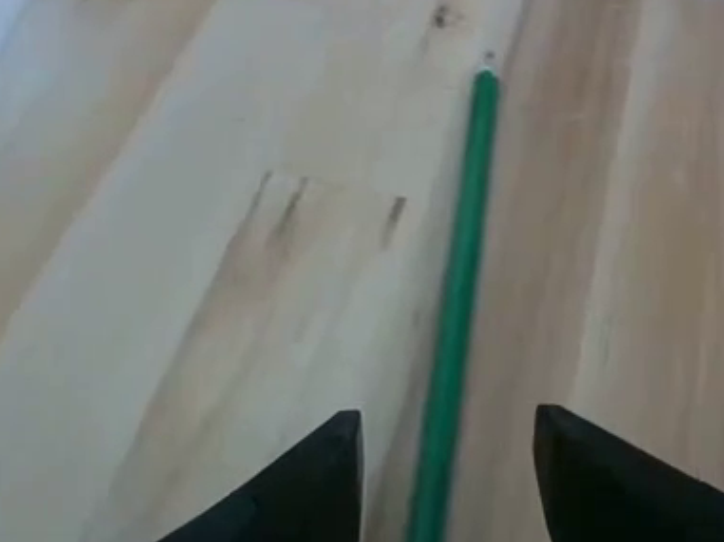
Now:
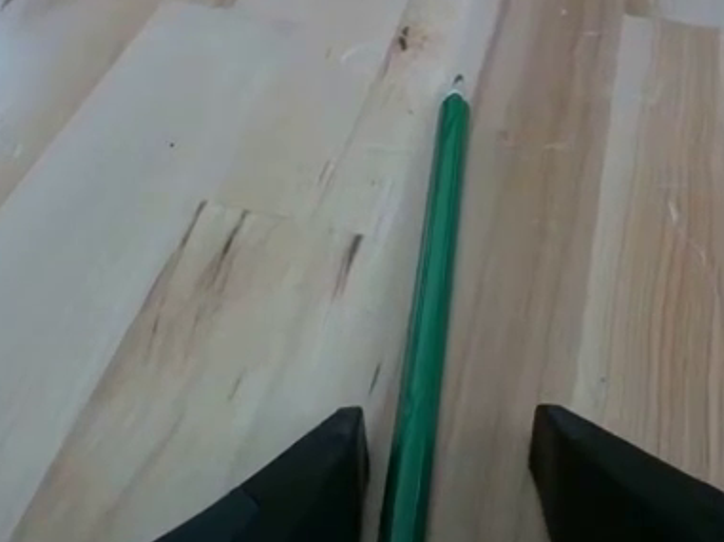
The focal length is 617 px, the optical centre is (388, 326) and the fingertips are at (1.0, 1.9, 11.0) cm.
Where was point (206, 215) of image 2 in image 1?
[271, 184]
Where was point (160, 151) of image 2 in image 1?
[231, 125]
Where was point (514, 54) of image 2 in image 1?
[538, 35]
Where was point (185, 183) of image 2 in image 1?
[252, 155]
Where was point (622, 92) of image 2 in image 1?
[640, 63]
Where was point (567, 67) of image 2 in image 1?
[590, 40]
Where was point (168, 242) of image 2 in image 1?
[240, 207]
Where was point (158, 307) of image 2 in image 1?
[234, 268]
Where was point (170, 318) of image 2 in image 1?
[244, 277]
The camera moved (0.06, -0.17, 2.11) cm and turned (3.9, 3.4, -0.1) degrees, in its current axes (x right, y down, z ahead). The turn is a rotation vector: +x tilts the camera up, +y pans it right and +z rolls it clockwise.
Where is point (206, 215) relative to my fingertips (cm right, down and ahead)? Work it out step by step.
Same point in image 1: (271, 184)
Lens distortion: small
With the camera's turn undone = (271, 184) rotated by (-3.9, -3.4, 0.1) degrees = (235, 226)
Disparity in x = 235 - 206 = 29 px
Pixels from centre = 235 - 388 = -153 px
Depth = (focal length * move right - pixels from centre * move ahead) / disparity = (617 * 0.06 - (-153) * 2.11) / 29 = (37.02 - (-322.83)) / 29 = 359.85 / 29 = 12.4 cm
Right of the camera = (x - centre x) * depth / focal length = (206 - 388) * 12.4 / 617 = -3.7 cm
Down from the camera = (y - centre y) * depth / focal length = (215 - 326) * 12.4 / 617 = -2.2 cm
From the fingertips = (right, down, depth) - fingertips = (-3.7, -2.2, 12.4) - (1.0, 1.9, 11.0) = (-4.7, -4.1, 1.4) cm
Between the fingers? no
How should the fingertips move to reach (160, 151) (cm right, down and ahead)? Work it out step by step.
Same point in image 1: (231, 125)
Lens distortion: small
With the camera's turn undone = (231, 125) rotated by (-3.9, -3.4, 0.1) degrees = (195, 167)
Disparity in x = 195 - 160 = 35 px
Pixels from centre = 195 - 388 = -193 px
Depth = (focal length * move right - pixels from centre * move ahead) / disparity = (617 * 0.06 - (-193) * 2.11) / 35 = (37.02 - (-407.23)) / 35 = 444.25 / 35 = 12.7 cm
Right of the camera = (x - centre x) * depth / focal length = (160 - 388) * 12.7 / 617 = -4.7 cm
Down from the camera = (y - centre y) * depth / focal length = (151 - 326) * 12.7 / 617 = -3.6 cm
From the fingertips = (right, down, depth) - fingertips = (-4.7, -3.6, 12.7) - (1.0, 1.9, 11.0) = (-5.7, -5.5, 1.7) cm
Between the fingers? no
